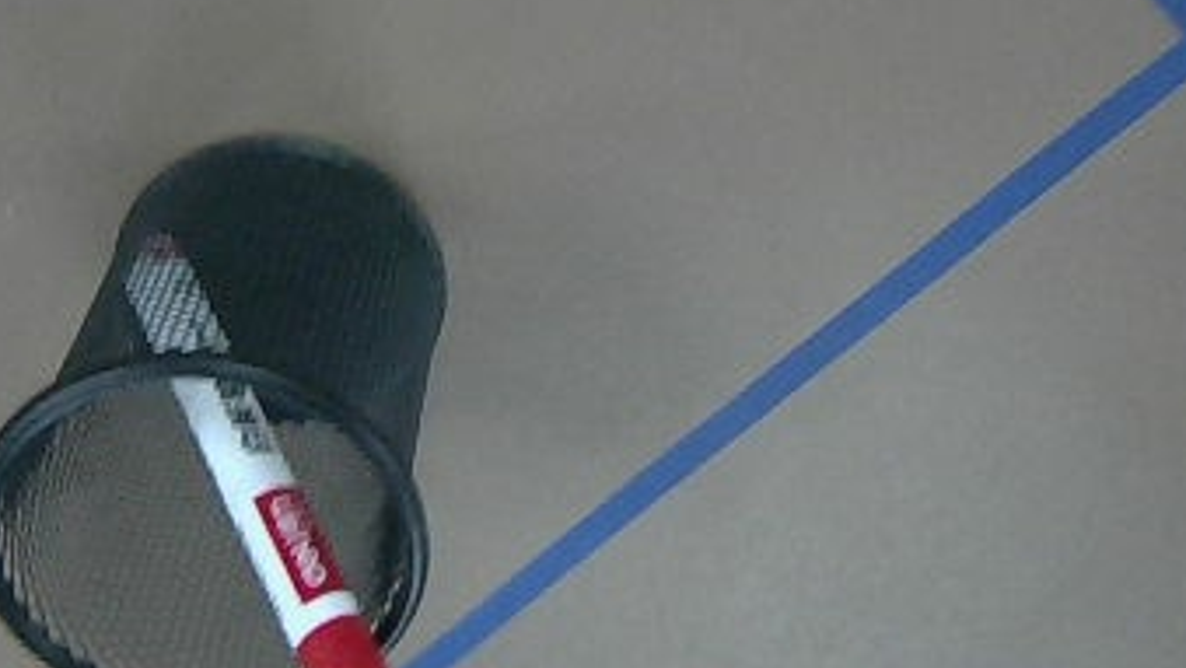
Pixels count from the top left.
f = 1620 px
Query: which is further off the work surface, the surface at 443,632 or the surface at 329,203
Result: surface at 329,203
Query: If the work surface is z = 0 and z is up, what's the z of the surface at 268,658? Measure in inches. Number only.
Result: 3.6
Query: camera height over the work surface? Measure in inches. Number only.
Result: 14.2
